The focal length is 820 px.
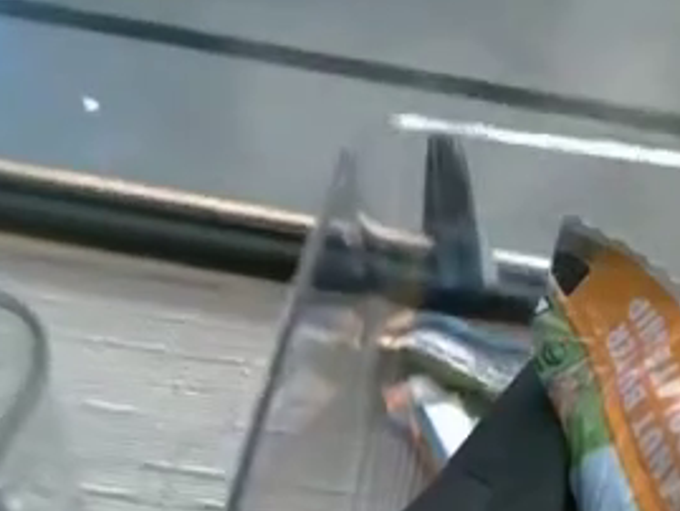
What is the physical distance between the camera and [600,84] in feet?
6.142

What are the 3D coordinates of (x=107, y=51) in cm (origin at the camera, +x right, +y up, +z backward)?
(-50.0, 45.3, -197.6)

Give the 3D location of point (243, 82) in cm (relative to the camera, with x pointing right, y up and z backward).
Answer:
(-20.0, 38.2, -189.8)

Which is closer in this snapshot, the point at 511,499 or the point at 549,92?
the point at 511,499

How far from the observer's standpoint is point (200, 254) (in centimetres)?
38.9

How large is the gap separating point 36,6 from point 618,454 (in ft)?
7.335

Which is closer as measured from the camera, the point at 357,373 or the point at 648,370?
the point at 648,370

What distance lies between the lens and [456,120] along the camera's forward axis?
5.918ft

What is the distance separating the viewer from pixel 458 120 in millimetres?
1804

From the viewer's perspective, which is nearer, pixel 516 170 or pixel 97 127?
pixel 516 170

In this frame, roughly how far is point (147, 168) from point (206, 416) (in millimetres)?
1426

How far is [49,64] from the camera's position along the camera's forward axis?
6.390ft

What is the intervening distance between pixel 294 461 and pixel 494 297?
0.106 m

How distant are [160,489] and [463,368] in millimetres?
119

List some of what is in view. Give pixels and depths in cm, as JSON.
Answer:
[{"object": "tan-orange granola bar", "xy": [630, 398], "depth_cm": 7.4}]

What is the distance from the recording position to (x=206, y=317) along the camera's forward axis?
0.372 m

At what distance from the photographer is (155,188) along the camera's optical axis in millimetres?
410

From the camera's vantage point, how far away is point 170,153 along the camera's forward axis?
1.746 m
